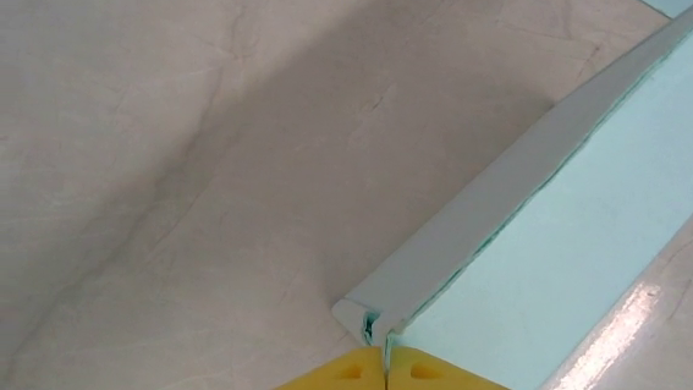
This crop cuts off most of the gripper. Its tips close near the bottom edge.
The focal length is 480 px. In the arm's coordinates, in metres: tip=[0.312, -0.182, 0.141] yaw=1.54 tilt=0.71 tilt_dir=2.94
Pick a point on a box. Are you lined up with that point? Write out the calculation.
Box: at (584, 204)
Spot straight below the gripper: (345, 340)
Offset right in the image ≈ 0.055 m
Offset up in the image ≈ 0.039 m
Image right, in the arm's axes = (cos(yaw), sin(yaw)) = (cos(1.54), sin(1.54)) = (0.031, 1.000)
Image up, in the arm's axes = (-sin(yaw), cos(yaw)) = (-1.000, 0.031)
Move = offset right * image right + offset up * image up = 0.055 * (0.031, 1.000) + 0.039 * (-1.000, 0.031) = (-0.037, 0.056) m
New position = tip + move = (0.312, -0.182) + (-0.037, 0.056) = (0.275, -0.126) m
Length of the move = sqrt((-0.037)^2 + 0.056^2) = 0.067 m
Lined up (within 0.02 m)? 0.067 >= 0.02, so no
